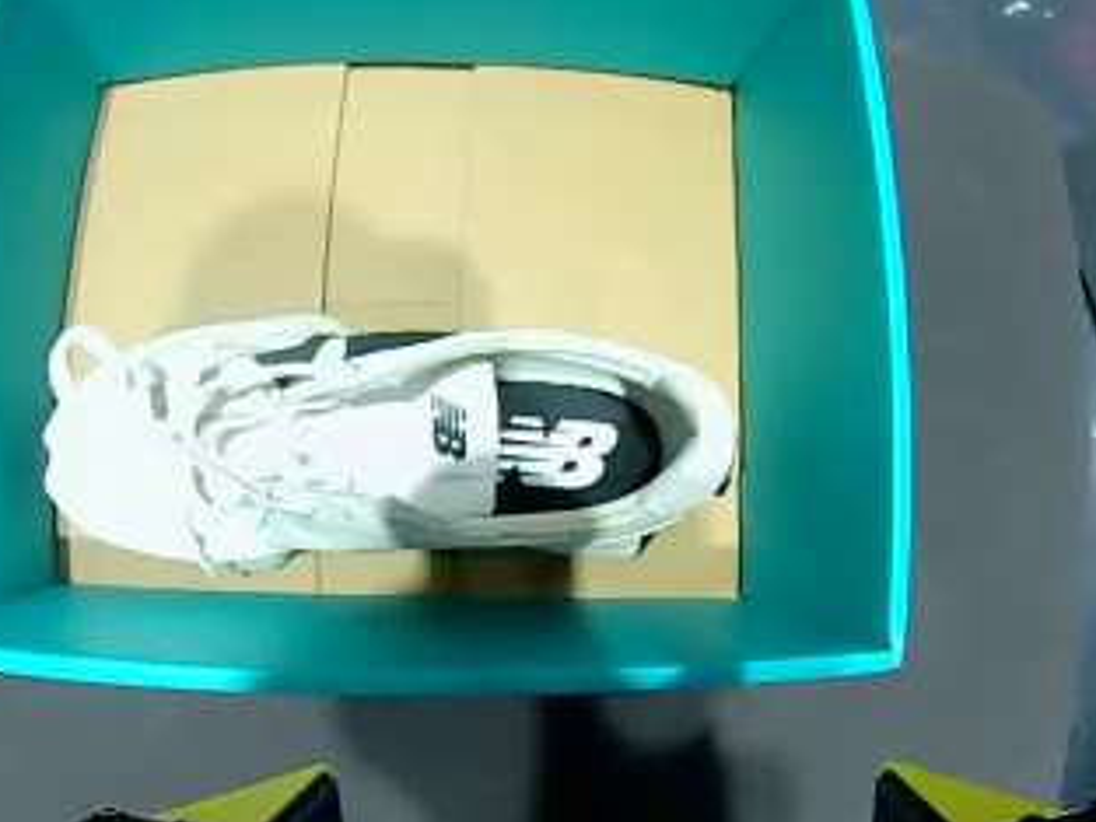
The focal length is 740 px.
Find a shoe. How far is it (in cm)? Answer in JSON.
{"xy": [236, 445], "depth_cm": 24.6}
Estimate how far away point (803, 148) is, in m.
0.292
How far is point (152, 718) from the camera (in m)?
0.320
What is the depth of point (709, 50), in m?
0.326
